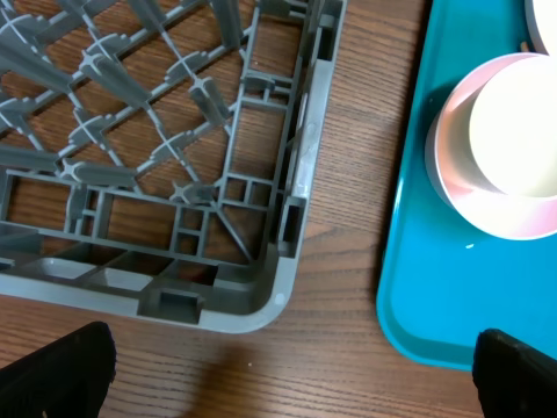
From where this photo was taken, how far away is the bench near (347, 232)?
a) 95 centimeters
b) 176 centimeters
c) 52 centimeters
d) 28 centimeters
d) 28 centimeters
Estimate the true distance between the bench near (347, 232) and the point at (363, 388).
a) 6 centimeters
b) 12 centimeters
b) 12 centimeters
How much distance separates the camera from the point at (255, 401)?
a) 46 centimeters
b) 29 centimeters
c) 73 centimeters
b) 29 centimeters
